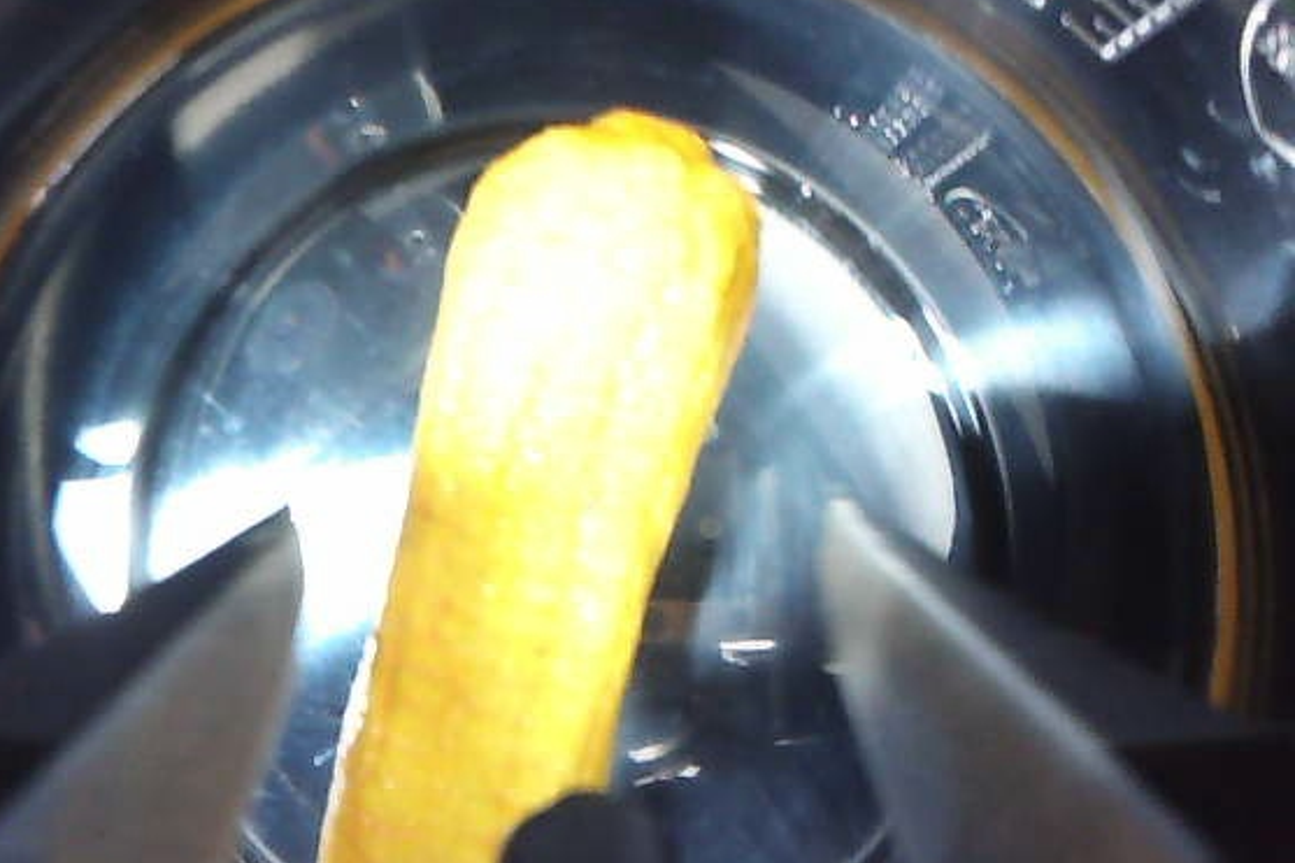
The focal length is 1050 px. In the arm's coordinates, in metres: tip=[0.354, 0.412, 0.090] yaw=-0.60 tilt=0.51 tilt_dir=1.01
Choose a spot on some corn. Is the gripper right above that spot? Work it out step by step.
Corn: at (577, 536)
Where the gripper would land: (568, 522)
Error right in the picture ≈ 0.001 m
Error up in the picture ≈ -0.001 m
Picture right, in the arm's axes = (cos(yaw), sin(yaw)) = (cos(-0.60), sin(-0.60)) = (0.825, -0.565)
Picture up, in the arm's axes = (-sin(yaw), cos(yaw)) = (0.565, 0.825)
Move = error right * picture right + error up * picture up = 0.001 * (0.825, -0.565) + (-0.001) * (0.565, 0.825) = (0.000, -0.001) m
New position = tip + move = (0.354, 0.412) + (0.000, -0.001) = (0.354, 0.411) m
Distance to move = sqrt(0.000^2 + (-0.001)^2) = 0.001 m
Lined up (within 0.02 m)? 0.001 < 0.02, so yes
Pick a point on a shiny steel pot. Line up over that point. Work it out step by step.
Shiny steel pot: at (38, 45)
Where the gripper would land: (568, 522)
Error right in the picture ≈ -0.066 m
Error up in the picture ≈ 0.057 m
Picture right, in the arm's axes = (cos(yaw), sin(yaw)) = (cos(-0.60), sin(-0.60)) = (0.825, -0.565)
Picture up, in the arm's axes = (-sin(yaw), cos(yaw)) = (0.565, 0.825)
Move = error right * picture right + error up * picture up = -0.066 * (0.825, -0.565) + 0.057 * (0.565, 0.825) = (-0.022, 0.084) m
New position = tip + move = (0.354, 0.412) + (-0.022, 0.084) = (0.332, 0.496) m
Distance to move = sqrt((-0.022)^2 + 0.084^2) = 0.087 m
Lined up already (within 0.02 m)? 0.087 >= 0.02, so no
